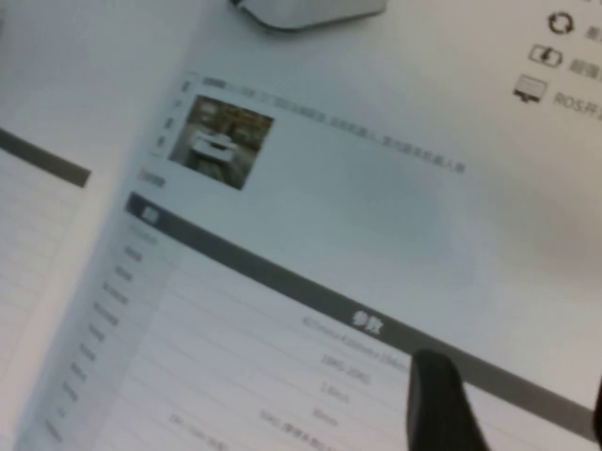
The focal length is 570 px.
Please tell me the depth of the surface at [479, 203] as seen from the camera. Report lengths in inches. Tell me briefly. The surface at [479, 203] sits 7.5 inches from the camera.
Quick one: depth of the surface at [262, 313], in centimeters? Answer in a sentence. In camera coordinates, the surface at [262, 313] has a depth of 20.1 centimeters.
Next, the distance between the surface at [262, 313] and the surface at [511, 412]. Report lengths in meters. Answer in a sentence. The surface at [262, 313] and the surface at [511, 412] are 0.086 meters apart.
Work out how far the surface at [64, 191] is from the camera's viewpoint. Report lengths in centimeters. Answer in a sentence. From the lens, the surface at [64, 191] is about 25.1 centimeters away.
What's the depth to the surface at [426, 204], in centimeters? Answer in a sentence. Along the camera's viewing axis, the surface at [426, 204] is 19.2 centimeters out.
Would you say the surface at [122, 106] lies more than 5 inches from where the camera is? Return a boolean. True
